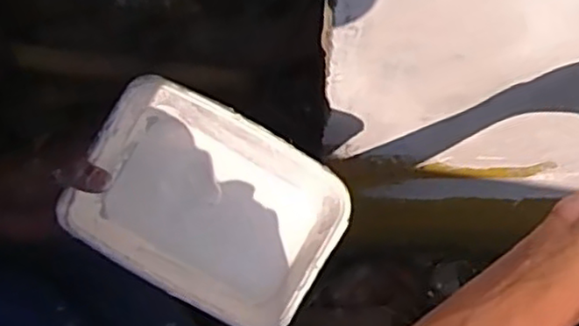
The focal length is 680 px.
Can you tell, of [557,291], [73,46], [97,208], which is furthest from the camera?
[73,46]

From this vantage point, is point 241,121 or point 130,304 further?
point 130,304

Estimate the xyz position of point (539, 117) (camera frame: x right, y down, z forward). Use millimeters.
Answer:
(213, -39, 581)

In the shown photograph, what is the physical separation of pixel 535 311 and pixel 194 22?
4.562 feet

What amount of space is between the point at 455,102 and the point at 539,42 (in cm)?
11.9

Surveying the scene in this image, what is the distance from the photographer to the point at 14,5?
1.62 metres

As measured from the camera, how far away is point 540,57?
0.47 meters

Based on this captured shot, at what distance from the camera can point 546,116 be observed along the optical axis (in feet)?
1.89

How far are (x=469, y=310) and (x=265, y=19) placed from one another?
130.7 centimetres

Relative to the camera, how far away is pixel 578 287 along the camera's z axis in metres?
0.31

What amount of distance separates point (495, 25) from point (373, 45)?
7.7 centimetres

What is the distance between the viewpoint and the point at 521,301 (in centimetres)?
32.8

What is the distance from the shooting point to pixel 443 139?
650mm

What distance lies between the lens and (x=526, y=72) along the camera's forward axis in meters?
0.49

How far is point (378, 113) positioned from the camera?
58.2cm

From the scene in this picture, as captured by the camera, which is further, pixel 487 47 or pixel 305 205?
pixel 305 205

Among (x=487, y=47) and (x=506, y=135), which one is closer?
(x=487, y=47)

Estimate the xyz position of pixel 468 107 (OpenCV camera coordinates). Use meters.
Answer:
(0.145, -0.045, 0.552)

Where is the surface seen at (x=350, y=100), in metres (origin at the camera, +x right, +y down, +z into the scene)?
(0.049, -0.050, 0.552)

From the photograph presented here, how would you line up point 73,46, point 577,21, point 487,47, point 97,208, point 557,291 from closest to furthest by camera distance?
point 557,291 < point 577,21 < point 487,47 < point 97,208 < point 73,46

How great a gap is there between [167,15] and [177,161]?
118.1cm

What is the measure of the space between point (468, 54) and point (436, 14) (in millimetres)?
70

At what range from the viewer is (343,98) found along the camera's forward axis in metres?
0.55
